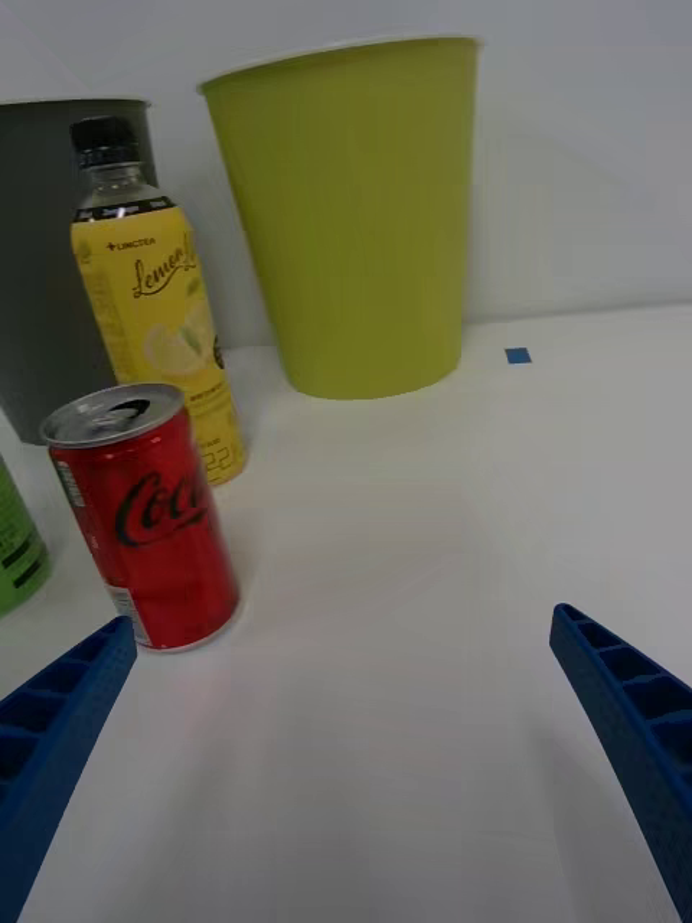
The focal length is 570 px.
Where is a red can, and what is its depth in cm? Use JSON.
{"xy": [142, 519], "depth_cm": 20.5}
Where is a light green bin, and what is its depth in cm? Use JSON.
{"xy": [361, 217], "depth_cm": 38.1}
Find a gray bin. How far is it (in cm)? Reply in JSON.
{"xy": [43, 274], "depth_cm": 38.2}
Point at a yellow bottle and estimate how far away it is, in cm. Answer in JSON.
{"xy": [157, 330], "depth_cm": 30.6}
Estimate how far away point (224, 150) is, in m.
0.401
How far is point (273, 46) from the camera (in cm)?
48.6
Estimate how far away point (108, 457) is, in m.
0.192
